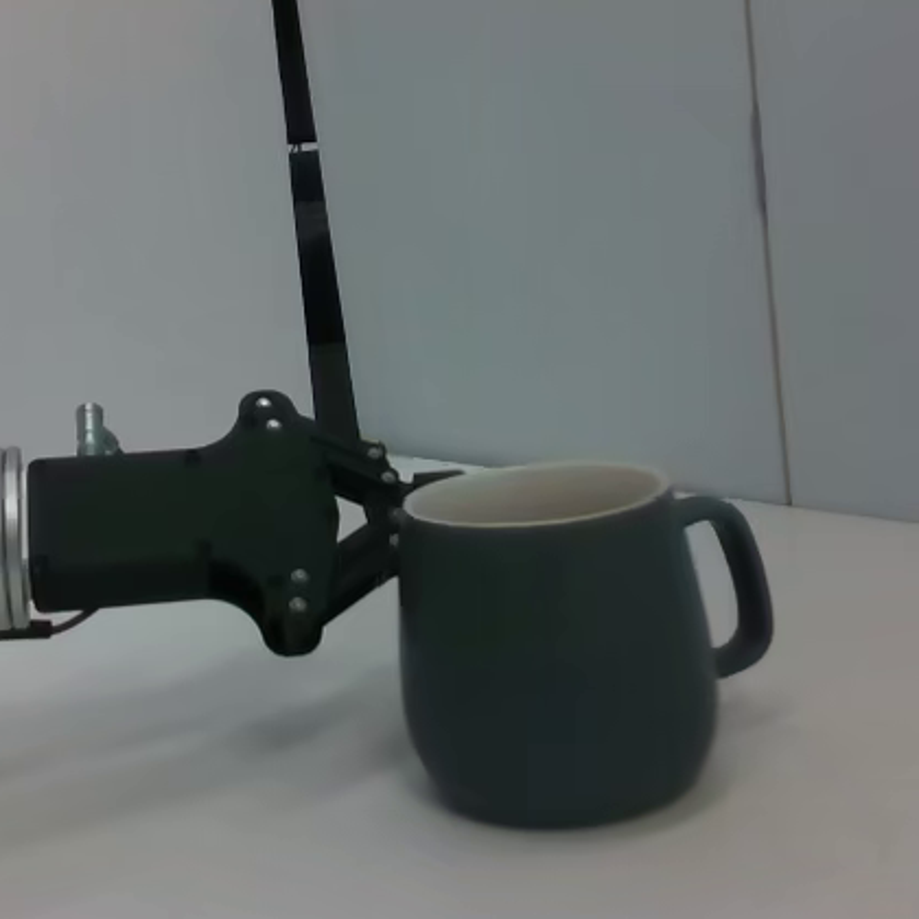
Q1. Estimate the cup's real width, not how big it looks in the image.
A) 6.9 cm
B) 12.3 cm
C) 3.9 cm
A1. B) 12.3 cm

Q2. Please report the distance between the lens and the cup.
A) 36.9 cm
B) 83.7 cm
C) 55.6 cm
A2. A) 36.9 cm

